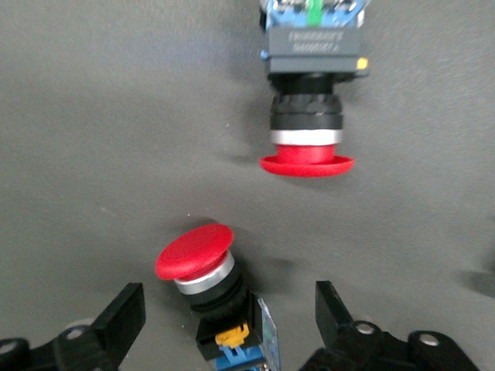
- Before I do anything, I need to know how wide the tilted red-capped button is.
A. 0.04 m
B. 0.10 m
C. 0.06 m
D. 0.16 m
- A.
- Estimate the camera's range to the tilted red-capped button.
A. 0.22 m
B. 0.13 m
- B.
